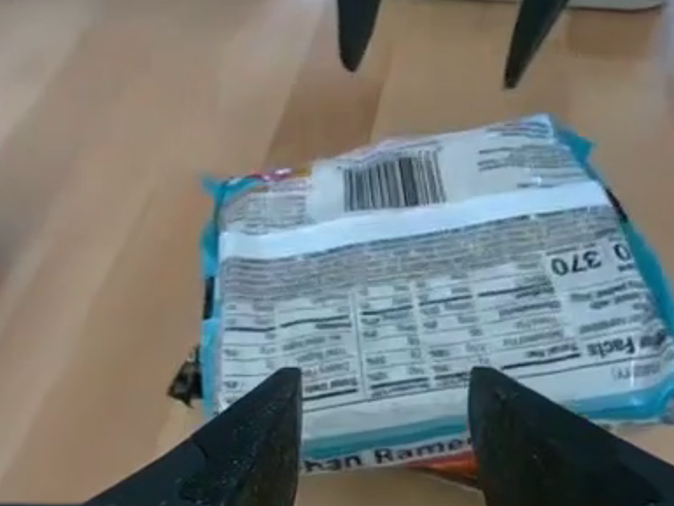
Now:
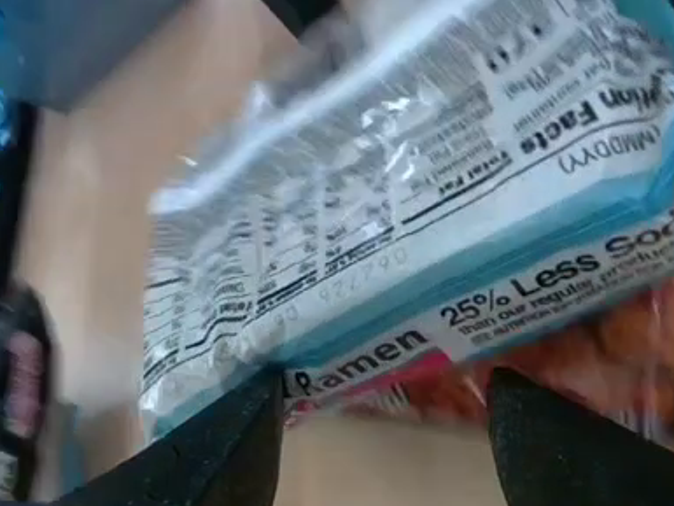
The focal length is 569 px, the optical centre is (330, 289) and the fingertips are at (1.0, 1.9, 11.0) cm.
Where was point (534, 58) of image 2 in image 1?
[591, 284]
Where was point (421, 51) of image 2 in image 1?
[502, 230]
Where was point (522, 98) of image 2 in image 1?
[582, 309]
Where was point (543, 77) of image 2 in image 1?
[597, 302]
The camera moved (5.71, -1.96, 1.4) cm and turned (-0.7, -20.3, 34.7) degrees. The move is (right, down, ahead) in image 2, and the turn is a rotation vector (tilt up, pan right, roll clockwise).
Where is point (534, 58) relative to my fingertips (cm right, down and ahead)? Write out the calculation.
Same point in image 1: (591, 284)
Lens distortion: small
Corrected for the turn = (591, 284) rotated by (0.7, 20.3, -34.7) degrees = (811, 18)
Parallax in x = 811 - 534 = 277 px
Pixels from centre = 811 - 330 = 481 px
Depth = (focal length * move right - pixels from centre * move ahead) / parallax = (569 * 5.71 - 481 * 1.4) / 277 = (3248.99 - 673.4) / 277 = 2575.59 / 277 = 9.3 cm
Right of the camera = (x - centre x) * depth / focal length = (534 - 330) * 9.3 / 569 = 3.3 cm
Down from the camera = (y - centre y) * depth / focal length = (58 - 289) * 9.3 / 569 = -3.8 cm
Offset = (right, down, depth) - fingertips = (3.3, -3.8, 9.3) - (1.0, 1.9, 11.0) = (2.3, -5.7, -1.7) cm
Between the fingers? no
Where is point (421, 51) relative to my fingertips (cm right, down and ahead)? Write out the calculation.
Same point in image 1: (502, 230)
Lens distortion: small
Corrected for the turn = (502, 230) rotated by (0.7, 20.3, -34.7) degrees = (662, 43)
Parallax in x = 662 - 421 = 241 px
Pixels from centre = 662 - 330 = 332 px
Depth = (focal length * move right - pixels from centre * move ahead) / parallax = (569 * 5.71 - 332 * 1.4) / 241 = (3248.99 - 464.8) / 241 = 2784.19 / 241 = 11.6 cm
Right of the camera = (x - centre x) * depth / focal length = (421 - 330) * 11.6 / 569 = 1.9 cm
Down from the camera = (y - centre y) * depth / focal length = (51 - 289) * 11.6 / 569 = -4.9 cm
Offset = (right, down, depth) - fingertips = (1.9, -4.9, 11.6) - (1.0, 1.9, 11.0) = (0.9, -6.8, 0.6) cm
Between the fingers? no
